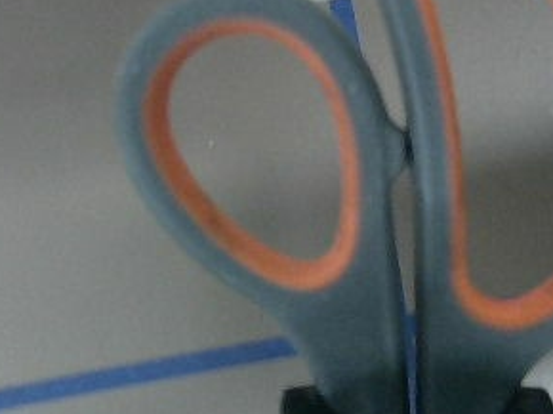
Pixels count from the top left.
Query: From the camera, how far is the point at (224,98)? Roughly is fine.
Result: About 39 centimeters.
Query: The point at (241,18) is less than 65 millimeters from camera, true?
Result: No
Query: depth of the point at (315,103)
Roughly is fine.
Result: Roughly 39 centimeters.
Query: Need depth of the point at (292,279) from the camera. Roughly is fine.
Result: About 14 centimeters from the camera.
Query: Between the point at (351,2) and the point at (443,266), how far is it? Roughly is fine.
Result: roughly 26 centimeters
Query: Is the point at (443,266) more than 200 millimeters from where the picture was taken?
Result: No
